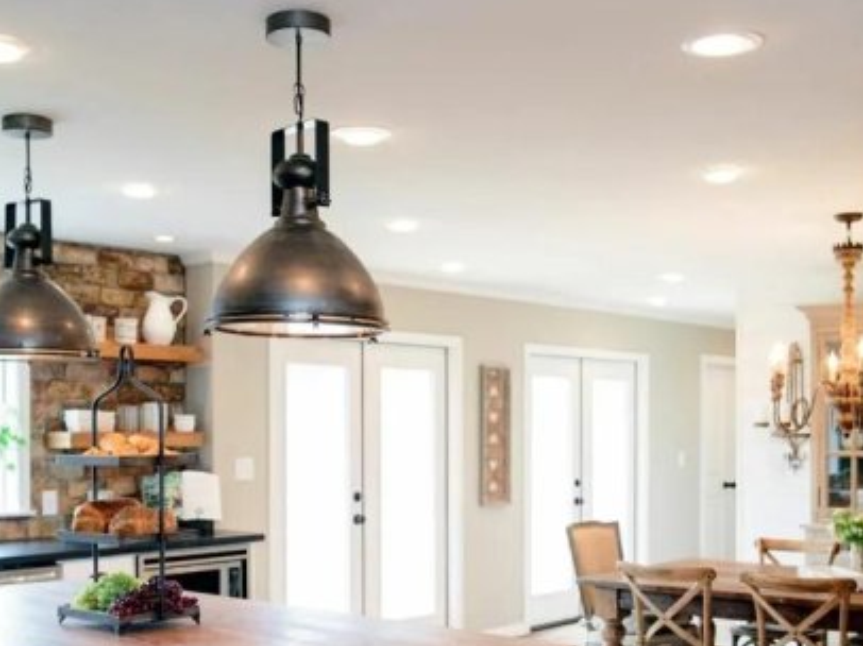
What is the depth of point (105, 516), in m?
3.699
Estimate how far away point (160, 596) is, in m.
3.073
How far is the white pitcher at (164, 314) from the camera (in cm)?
603.9
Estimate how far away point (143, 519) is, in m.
3.479
